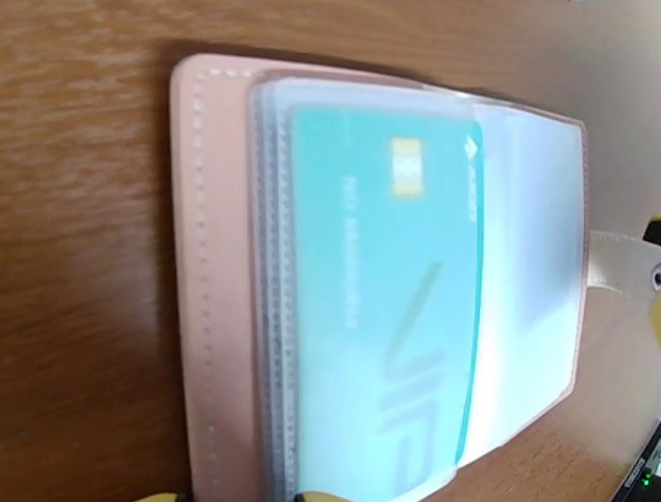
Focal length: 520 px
how far apart pixel (268,288) and pixel (383,284)
Answer in centimetres.
Best guess: 2.5 centimeters.

Estimate, in the real 3D scene, the distance from pixel (515,153) to pixel (426,470). Answer in centimetres.
approx 8.6 centimeters

Identify whichever of pixel (383,284) and pixel (515,153) lies farther from the camera.
That would be pixel (515,153).

Distance, pixel (190,465) to pixel (208,399), in centimetres?
1.6 centimeters or so.

I'm trying to tell which is farther from the camera, pixel (268,288) or pixel (426,470).
That would be pixel (426,470).

Please compare pixel (599,65) and pixel (190,465) and say which is nearer to the camera.
Pixel (190,465) is closer.

